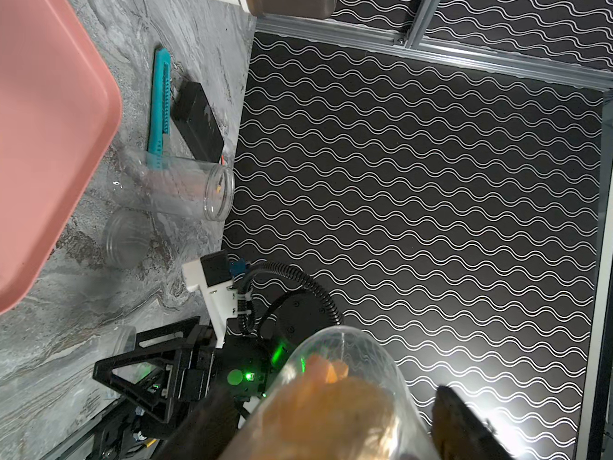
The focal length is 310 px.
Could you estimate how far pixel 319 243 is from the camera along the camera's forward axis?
0.79 meters

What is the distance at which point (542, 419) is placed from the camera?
2.324 ft

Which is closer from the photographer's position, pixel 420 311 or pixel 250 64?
pixel 420 311

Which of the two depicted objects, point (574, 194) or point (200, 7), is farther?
point (574, 194)

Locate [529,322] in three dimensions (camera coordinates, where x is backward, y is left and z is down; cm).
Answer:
(-72.3, -55.7, 21.6)

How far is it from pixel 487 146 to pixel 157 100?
0.75 m

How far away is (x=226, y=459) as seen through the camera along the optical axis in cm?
7.0

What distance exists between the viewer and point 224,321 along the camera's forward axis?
1.133ft

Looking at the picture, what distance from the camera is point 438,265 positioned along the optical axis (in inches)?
29.88

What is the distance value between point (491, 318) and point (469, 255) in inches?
6.14

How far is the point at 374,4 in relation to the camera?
69.9 cm

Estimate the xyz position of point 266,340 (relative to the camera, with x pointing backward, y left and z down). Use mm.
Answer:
(-333, 40, 109)

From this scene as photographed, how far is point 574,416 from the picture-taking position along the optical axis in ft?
2.29

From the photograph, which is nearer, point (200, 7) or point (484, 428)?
point (484, 428)

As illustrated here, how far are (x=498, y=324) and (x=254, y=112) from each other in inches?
31.29

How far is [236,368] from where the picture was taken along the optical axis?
12.55 inches

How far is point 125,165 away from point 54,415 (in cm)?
25.3
